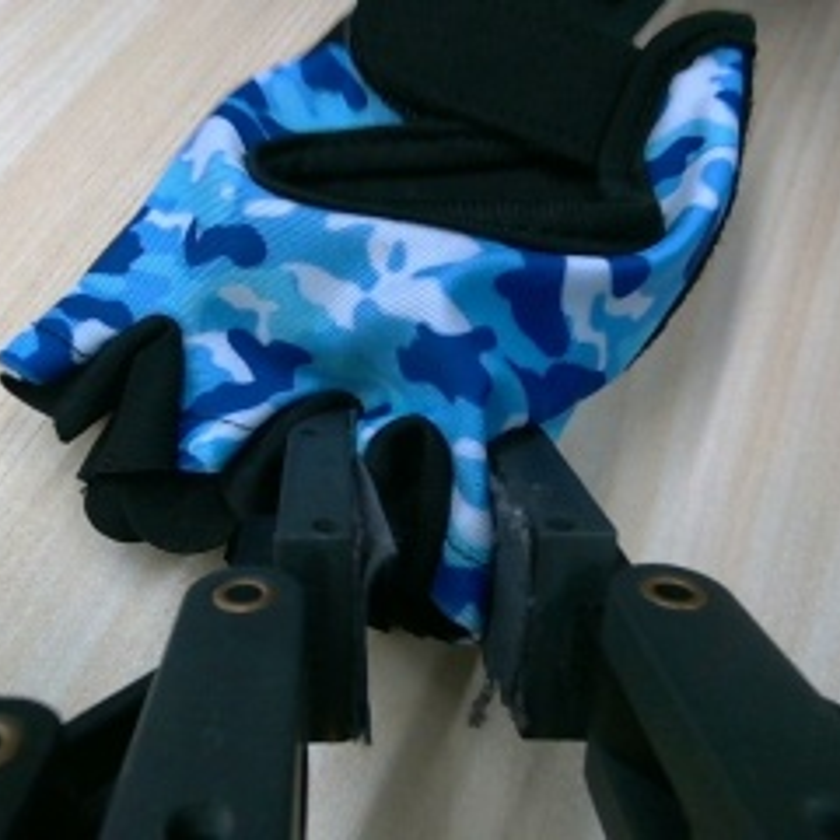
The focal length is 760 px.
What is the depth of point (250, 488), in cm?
9.0
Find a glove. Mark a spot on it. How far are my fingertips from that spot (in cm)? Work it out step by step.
Where the fingertips would meet: at (415, 470), depth ≈ 11.4 cm
Glove: at (414, 243), depth ≈ 8.4 cm
Forward = object depth − fingertip depth = 8.4 − 11.4 = -3.0 cm
Right of the fingertips ≈ -0.3 cm
Down from the fingertips ≈ -2.7 cm
Distance = √(forward² + right² + down²) = √((-3.0)² + (-0.3)² + (-2.7)²) = 4.0 cm
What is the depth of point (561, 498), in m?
0.076
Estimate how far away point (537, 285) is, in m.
0.081
